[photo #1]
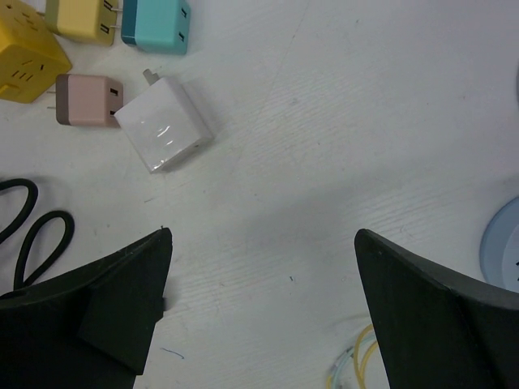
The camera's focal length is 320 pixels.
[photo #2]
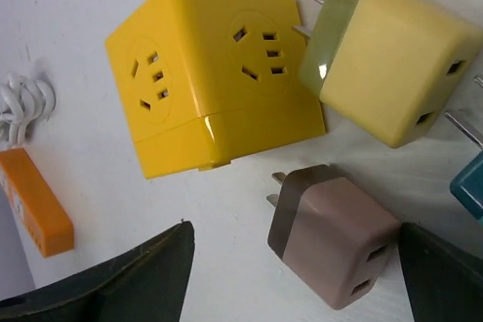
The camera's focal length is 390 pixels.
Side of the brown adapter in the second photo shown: right.
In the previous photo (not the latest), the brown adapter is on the left.
